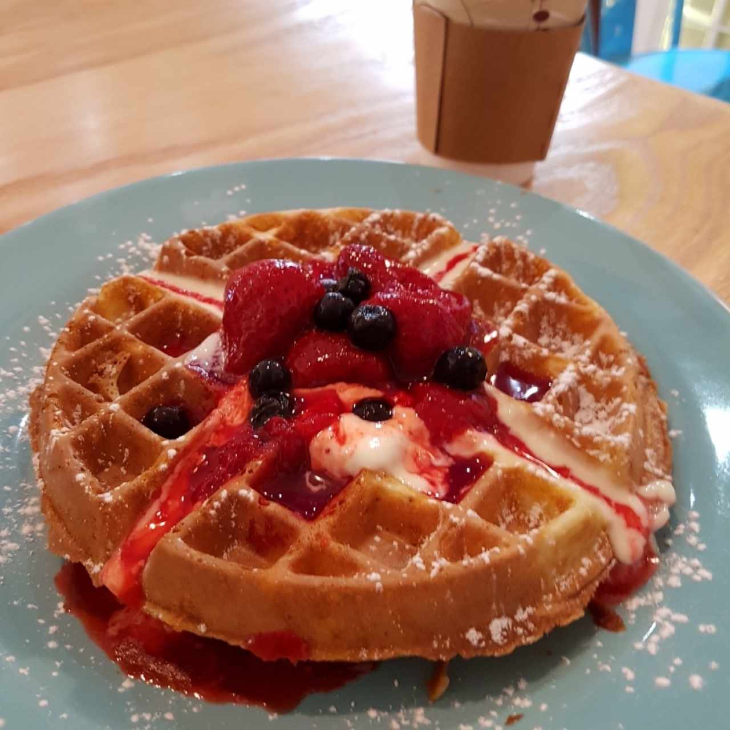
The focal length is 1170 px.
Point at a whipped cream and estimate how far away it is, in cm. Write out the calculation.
Position in the image: (382, 450)
Edge pixels: (312, 439), (451, 461)
Size in the image = √((451 − 312)² + (461 − 439)²) = 141 px
Real size ≈ 3.7 cm
Depth = focal length × real size / size in the image = 1170 × 3.7 / 141 = 30.7 cm
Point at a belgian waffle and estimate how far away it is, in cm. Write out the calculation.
Position in the image: (377, 520)
Edge pixels: (31, 437), (662, 480)
Size in the image = √((662 − 31)² + (480 − 437)²) = 632 px
Real size ≈ 17.0 cm
Depth = focal length × real size / size in the image = 1170 × 17.0 / 632 = 31.5 cm
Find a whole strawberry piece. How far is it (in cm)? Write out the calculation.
Position in the image: (266, 311)
Edge pixels: (226, 368), (299, 264)
Size in the image = √((299 − 226)² + (368 − 264)²) = 127 px
Real size ≈ 3.5 cm
Depth = focal length × real size / size in the image = 1170 × 3.5 / 127 = 32.2 cm
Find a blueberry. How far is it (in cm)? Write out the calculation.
Position in the image: (461, 368)
Edge pixels: (433, 370), (486, 366)
Size in the image = √((486 − 433)² + (370 − 366)²) = 53 px
Real size ≈ 1.4 cm
Depth = focal length × real size / size in the image = 1170 × 1.4 / 53 = 30.9 cm
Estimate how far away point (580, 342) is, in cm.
37.0
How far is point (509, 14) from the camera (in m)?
0.419
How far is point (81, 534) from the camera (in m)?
0.316
